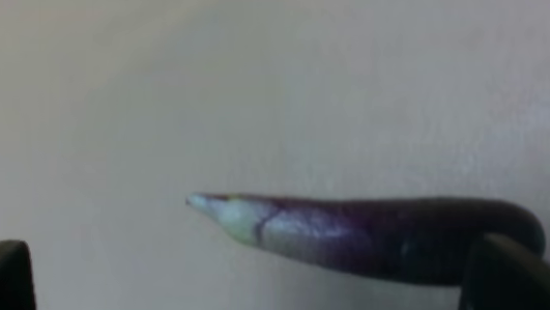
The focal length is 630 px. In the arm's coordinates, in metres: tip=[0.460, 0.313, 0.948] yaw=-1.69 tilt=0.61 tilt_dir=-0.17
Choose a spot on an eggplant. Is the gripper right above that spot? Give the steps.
Eggplant: pixel (364, 234)
Where the gripper would land: (219, 268)
Gap right in the image ≈ 0.064 m
Gap up in the image ≈ 0.014 m
Image right, in the arm's axes = (cos(yaw), sin(yaw)) = (cos(-1.69), sin(-1.69)) = (-0.119, -0.993)
Image up, in the arm's axes = (-sin(yaw), cos(yaw)) = (0.993, -0.119)
Move = gap right × image right + gap up × image up = 0.064 × (-0.119, -0.993) + 0.014 × (0.993, -0.119) = (0.006, -0.065) m
Goal = tip + move = (0.460, 0.313) + (0.006, -0.065) = (0.466, 0.248) m
Distance to move = √(0.006² + (-0.065)²) = 0.065 m
Lined up (within 0.02 m)? 0.065 ≥ 0.02, so no
